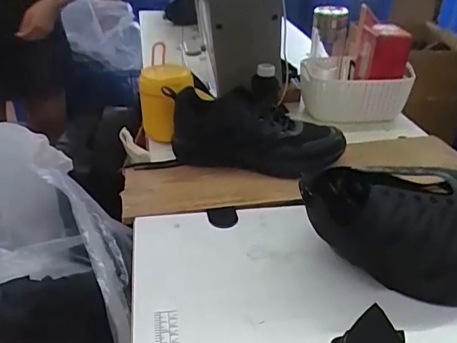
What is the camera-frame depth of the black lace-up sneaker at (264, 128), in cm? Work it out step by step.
Edge pixels: (173, 120), (346, 143)
True span across the line of sight ≈ 28.0 cm
Span in pixels = √((346 − 173)² + (143 − 120)²) = 175 px
Focal length ≈ 450 px
Depth = focal length × true span ÷ span in pixels = 450 × 28.0 ÷ 175 = 72.0 cm
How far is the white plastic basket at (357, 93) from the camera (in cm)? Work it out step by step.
Edge pixels: (299, 85), (411, 89)
True span across the line of sight ≈ 22.6 cm
Span in pixels = √((411 − 299)² + (89 − 85)²) = 112 px
Depth = focal length × true span ÷ span in pixels = 450 × 22.6 ÷ 112 = 90.8 cm
